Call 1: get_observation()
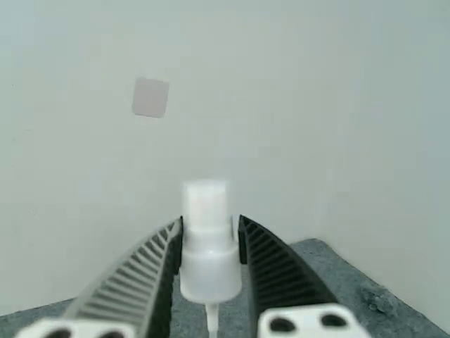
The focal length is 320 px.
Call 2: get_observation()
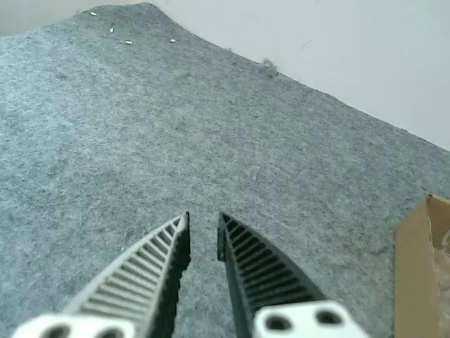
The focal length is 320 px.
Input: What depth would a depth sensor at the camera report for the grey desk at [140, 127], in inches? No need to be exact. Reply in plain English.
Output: The grey desk at [140, 127] sits about 13 in away.
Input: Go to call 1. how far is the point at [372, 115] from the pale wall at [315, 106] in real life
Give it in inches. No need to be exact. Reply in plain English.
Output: I'd say 6 in.
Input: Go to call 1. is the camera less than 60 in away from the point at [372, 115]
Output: Yes
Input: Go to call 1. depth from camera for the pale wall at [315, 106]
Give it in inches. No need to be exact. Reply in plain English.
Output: Somewhere near 29 in.
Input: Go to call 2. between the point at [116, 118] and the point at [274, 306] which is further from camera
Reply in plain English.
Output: The point at [116, 118], I'd say.
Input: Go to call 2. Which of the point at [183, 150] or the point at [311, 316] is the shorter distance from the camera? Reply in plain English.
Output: The point at [311, 316] sits closer.
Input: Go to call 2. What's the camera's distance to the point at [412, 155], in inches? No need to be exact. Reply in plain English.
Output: Somewhere near 16 in.
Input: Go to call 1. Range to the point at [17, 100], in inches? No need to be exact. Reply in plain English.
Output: Estimated at 17 in.
